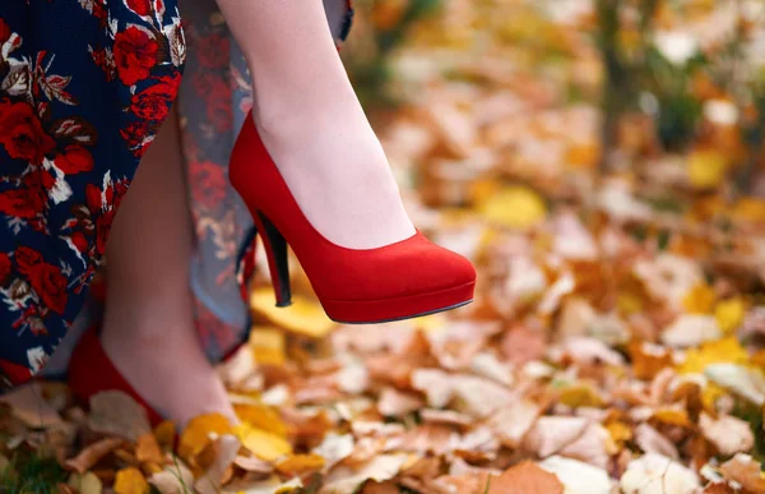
**From the camera, how far is the brown dry leaf at <553, 434>, in millimeters?**
1096 mm

**The red high heel shoe at <343, 267> — depth, in millimeters?**
968 mm

